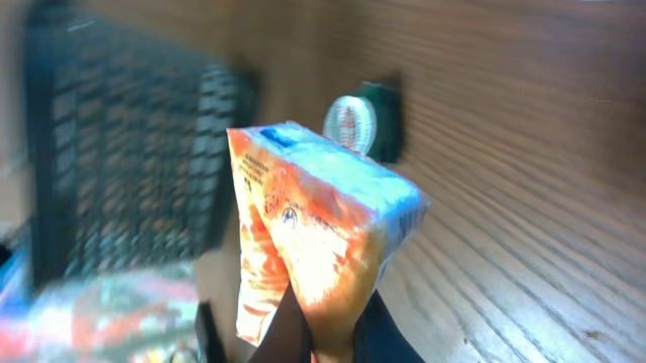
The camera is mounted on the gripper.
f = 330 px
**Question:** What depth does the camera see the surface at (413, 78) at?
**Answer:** 23.9 centimeters.

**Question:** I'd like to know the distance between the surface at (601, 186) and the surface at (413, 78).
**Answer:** 13.5 centimeters.

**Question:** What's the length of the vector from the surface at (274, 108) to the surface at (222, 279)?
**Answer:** 33.4 centimeters.

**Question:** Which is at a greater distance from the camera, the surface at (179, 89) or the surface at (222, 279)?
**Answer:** The surface at (222, 279).

